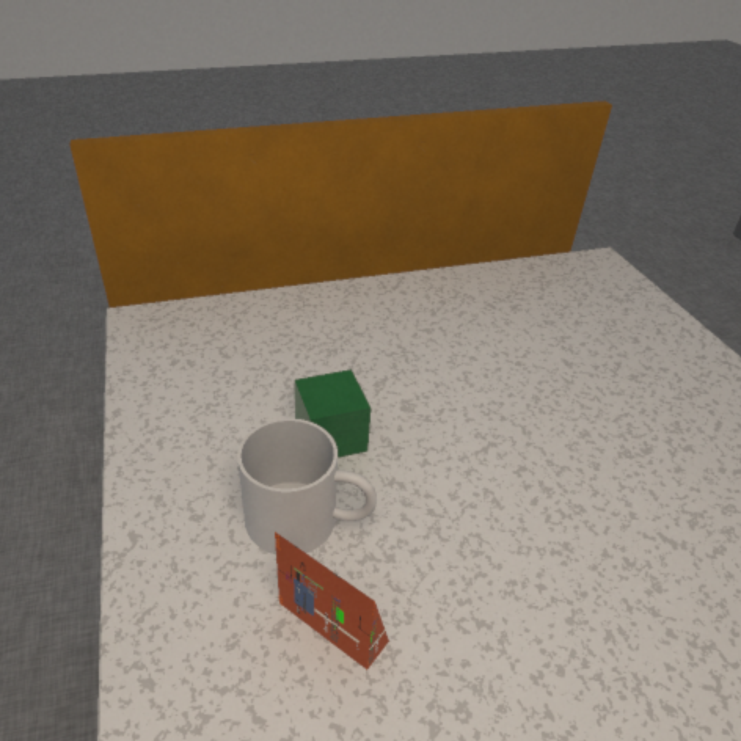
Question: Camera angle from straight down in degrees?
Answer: 51

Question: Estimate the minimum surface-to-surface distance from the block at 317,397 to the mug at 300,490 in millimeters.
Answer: 27

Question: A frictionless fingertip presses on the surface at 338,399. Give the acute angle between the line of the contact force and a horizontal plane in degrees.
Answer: 90

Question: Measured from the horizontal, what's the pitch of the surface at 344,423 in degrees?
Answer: 90

